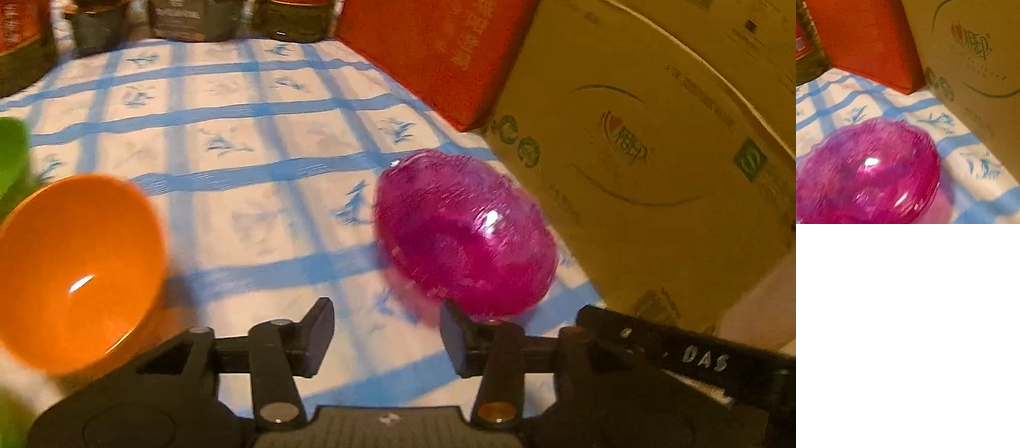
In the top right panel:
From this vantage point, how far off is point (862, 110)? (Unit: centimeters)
Around 48.5 centimeters
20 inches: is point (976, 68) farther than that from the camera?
No
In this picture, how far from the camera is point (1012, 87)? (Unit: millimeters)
Around 230 millimeters
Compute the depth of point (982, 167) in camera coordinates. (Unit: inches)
Around 12.4 inches
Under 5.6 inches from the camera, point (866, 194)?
No
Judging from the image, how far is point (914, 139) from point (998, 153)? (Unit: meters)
Around 0.108 meters
